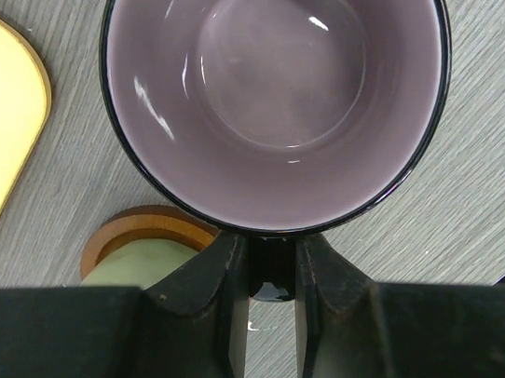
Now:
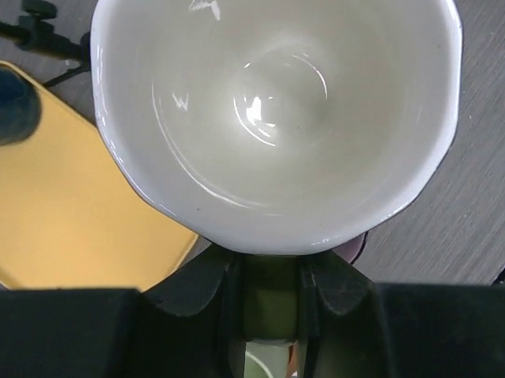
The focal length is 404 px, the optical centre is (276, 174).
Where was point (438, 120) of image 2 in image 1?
moved
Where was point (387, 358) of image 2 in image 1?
on the gripper
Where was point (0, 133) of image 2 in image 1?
out of view
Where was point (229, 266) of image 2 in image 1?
on the gripper
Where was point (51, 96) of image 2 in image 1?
out of view
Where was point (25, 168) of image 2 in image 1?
out of view
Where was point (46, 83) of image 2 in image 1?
out of view
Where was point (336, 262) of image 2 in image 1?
on the gripper
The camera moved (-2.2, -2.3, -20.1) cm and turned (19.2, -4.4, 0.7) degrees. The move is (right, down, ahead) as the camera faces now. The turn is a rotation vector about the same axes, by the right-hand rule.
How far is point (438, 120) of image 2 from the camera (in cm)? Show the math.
Same point in image 1: it moved, so can't triangulate
Depth by eye ≈ 9.0 cm
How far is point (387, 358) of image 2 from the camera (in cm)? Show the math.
Same point in image 1: it moves with the camera, so can't triangulate
Depth by eye ≈ 3.1 cm
